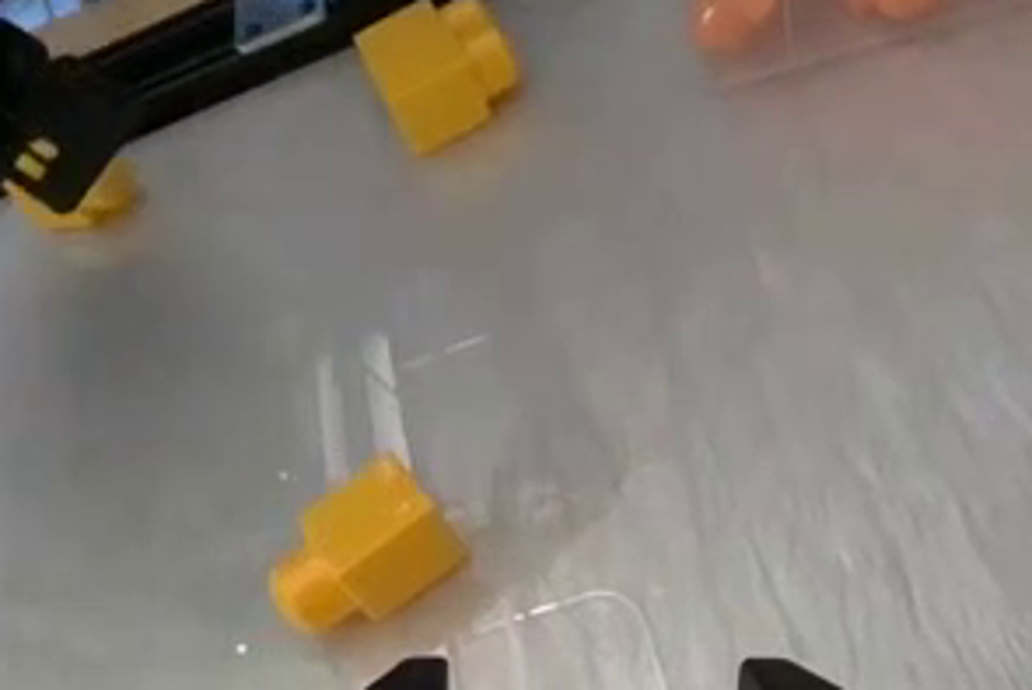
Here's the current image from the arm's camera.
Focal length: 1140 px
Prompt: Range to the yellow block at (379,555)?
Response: The yellow block at (379,555) sits about 34.4 cm away.

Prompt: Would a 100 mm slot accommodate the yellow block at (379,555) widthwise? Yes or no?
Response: yes

